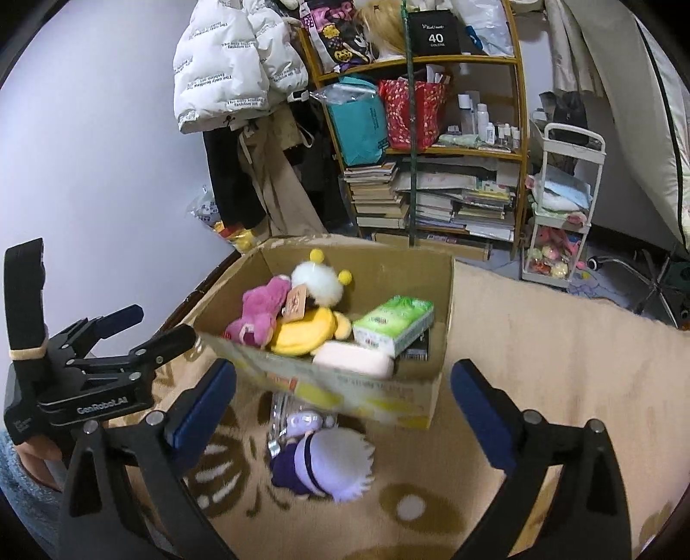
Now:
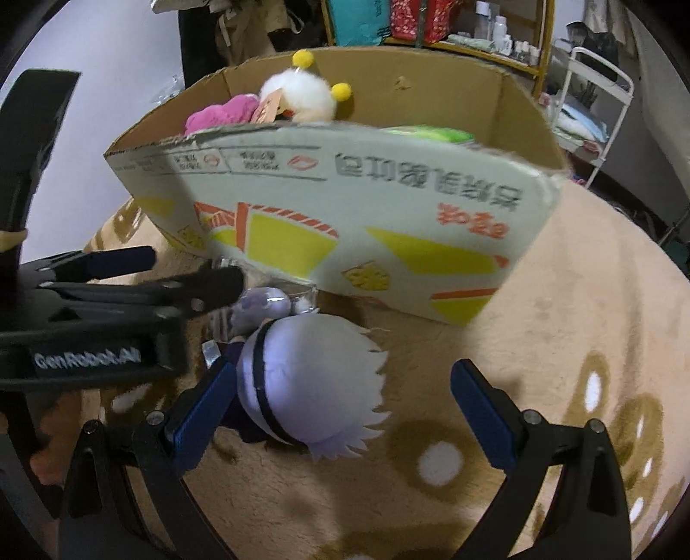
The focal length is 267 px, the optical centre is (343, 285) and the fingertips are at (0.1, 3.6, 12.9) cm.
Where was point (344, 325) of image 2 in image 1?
[351, 434]
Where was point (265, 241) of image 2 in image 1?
[307, 392]
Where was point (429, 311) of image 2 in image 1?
[399, 424]
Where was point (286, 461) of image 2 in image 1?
[320, 506]
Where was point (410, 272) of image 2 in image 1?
[381, 410]
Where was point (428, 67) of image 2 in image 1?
[400, 258]
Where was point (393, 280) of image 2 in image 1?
[375, 412]
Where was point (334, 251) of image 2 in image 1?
[343, 401]
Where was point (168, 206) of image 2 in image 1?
[243, 365]
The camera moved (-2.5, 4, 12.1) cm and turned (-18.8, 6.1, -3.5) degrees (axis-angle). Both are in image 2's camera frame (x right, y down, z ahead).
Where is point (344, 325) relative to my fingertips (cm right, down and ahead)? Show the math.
Match in image 1: (351, 434)
Lens distortion: large, but it mostly cancels out here
Corrected for the turn = (351, 434) rotated by (18.8, -6.1, 3.5) degrees = (317, 334)
Disparity in x = 317 - 344 = -27 px
Pixels from centre = 317 - 343 = -26 px
Depth = (focal length * move right - pixels from centre * move ahead) / disparity = (267 * (-2.5) - (-26) * 12.1) / (-27) = (-667.5 - (-314.6)) / (-27) = -352.9 / (-27) = 13.1 cm
Right of the camera = (x - centre x) * depth / focal length = (344 - 343) * 13.1 / 267 = 0.0 cm
Down from the camera = (y - centre y) * depth / focal length = (325 - 285) * 13.1 / 267 = 2.0 cm
Offset = (right, down, depth) - fingertips = (0.0, 2.0, 13.1) - (0.1, 3.6, 12.9) = (-0.1, -1.6, 0.2) cm
Would closing now pinch that exact spot? maybe
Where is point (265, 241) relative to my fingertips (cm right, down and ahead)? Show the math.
Match in image 1: (307, 392)
Lens distortion: too large to triangulate
Depth by eye ~ 13.2 cm
Right of the camera ~ -4.0 cm
Down from the camera ~ -2.3 cm
Offset = (right, down, depth) - fingertips = (-4.0, -2.3, 13.2) - (0.1, 3.6, 12.9) = (-4.1, -5.9, 0.3) cm
Would closing now pinch that exact spot? no
